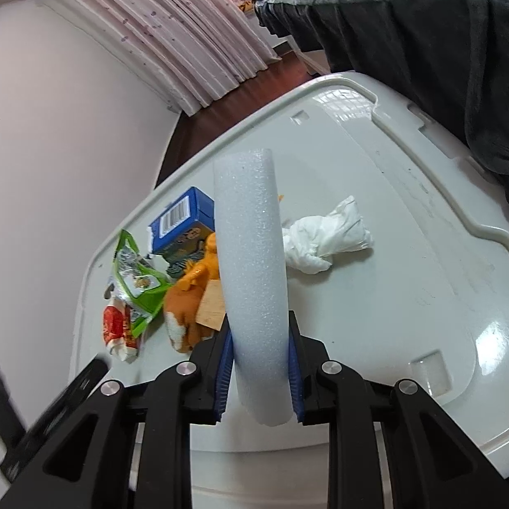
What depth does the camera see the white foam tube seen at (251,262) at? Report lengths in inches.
3.7 in
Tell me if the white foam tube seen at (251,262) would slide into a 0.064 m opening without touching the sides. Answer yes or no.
Yes
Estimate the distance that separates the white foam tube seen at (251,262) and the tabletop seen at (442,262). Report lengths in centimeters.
11.9 cm
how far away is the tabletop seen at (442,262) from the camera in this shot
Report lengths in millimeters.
125 mm
